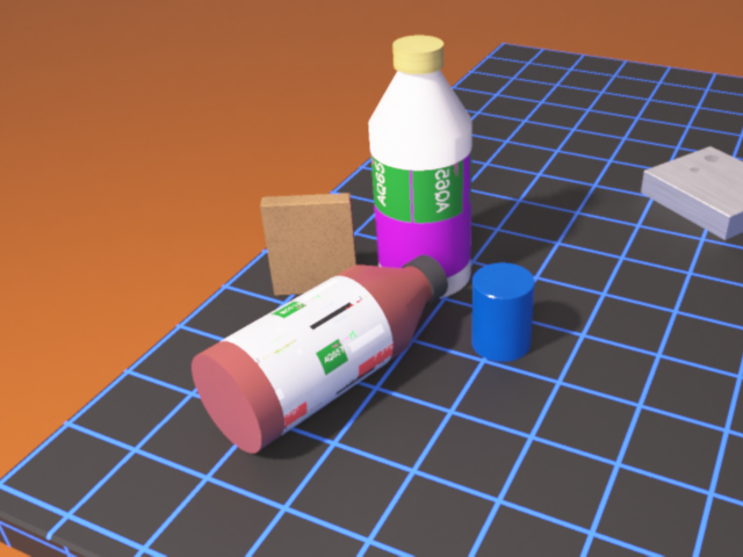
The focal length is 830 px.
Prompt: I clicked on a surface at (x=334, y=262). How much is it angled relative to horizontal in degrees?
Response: 90

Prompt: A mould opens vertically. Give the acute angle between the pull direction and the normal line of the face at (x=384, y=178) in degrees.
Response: 90

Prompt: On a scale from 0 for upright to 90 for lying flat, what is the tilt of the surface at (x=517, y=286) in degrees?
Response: 90

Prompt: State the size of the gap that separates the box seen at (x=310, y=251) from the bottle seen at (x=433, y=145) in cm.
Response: 1.5

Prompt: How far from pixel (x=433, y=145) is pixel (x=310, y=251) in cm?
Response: 11.4

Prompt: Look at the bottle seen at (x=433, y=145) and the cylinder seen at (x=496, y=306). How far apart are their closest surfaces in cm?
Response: 4.2

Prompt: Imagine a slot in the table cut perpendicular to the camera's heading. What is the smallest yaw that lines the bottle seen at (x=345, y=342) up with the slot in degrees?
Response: 43

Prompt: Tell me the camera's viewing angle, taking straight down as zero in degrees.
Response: 55

